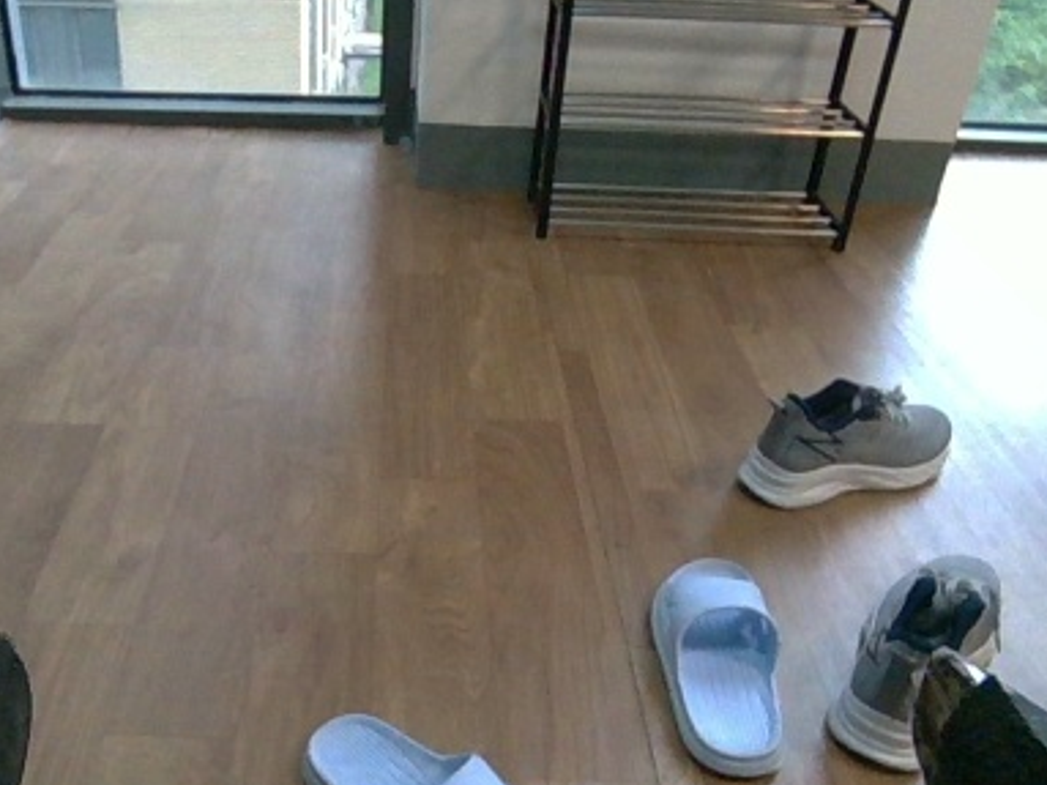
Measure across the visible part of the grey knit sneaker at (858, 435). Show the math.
Real size ≈ 20.6 cm
Edge pixels: (746, 456), (948, 419)
Apparent size = √((948 − 746)² + (456 − 419)²) = 205 px
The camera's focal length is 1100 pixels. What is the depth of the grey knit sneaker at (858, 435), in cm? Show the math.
Depth = focal length × real size ÷ apparent size = 1100 × 20.6 ÷ 205 = 110.5 cm
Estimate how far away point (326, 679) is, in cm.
82.3
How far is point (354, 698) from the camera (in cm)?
80.7
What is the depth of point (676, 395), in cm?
118.9
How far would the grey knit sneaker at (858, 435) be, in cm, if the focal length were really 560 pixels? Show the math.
Depth = focal length × real size ÷ apparent size = 560 × 20.6 ÷ 205 = 56.3 cm
